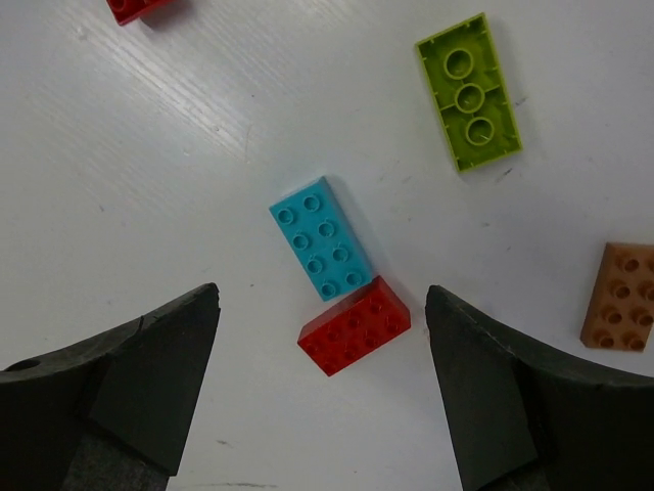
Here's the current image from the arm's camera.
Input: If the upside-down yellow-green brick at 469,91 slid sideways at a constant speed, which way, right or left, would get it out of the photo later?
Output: left
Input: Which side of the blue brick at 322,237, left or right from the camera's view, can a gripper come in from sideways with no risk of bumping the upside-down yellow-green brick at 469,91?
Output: left
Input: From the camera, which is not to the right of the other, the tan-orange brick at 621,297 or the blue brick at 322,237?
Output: the blue brick
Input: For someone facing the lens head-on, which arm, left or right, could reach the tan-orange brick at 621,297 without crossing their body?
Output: left
